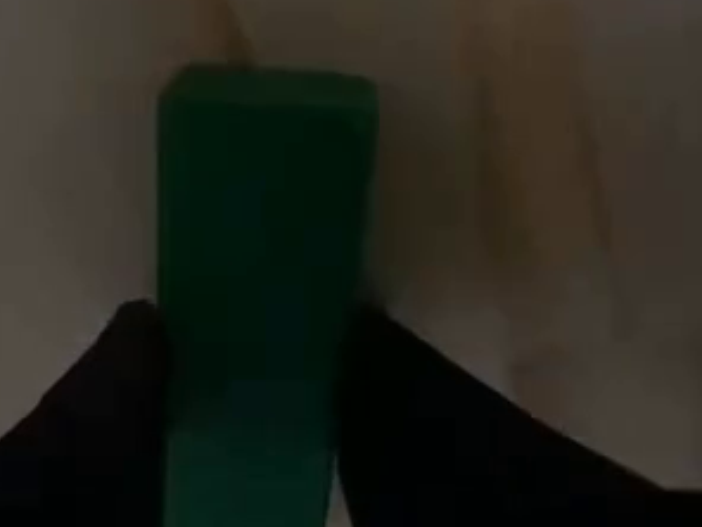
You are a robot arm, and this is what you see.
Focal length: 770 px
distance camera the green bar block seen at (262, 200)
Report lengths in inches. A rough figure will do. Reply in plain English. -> 3 in from the camera.
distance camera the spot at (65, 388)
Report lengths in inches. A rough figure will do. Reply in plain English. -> 3 in from the camera.
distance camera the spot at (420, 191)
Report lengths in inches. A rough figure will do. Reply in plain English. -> 4 in from the camera.
